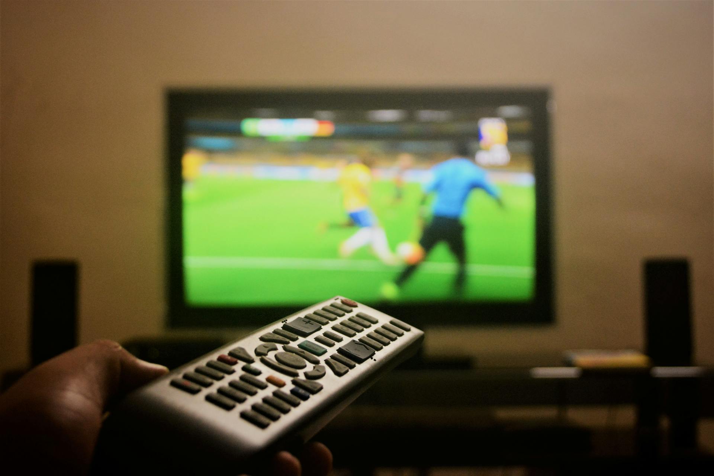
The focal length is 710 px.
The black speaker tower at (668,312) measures 11 centimeters across.
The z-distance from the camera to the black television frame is 200 centimeters.
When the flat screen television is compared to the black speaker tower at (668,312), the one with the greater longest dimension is the flat screen television.
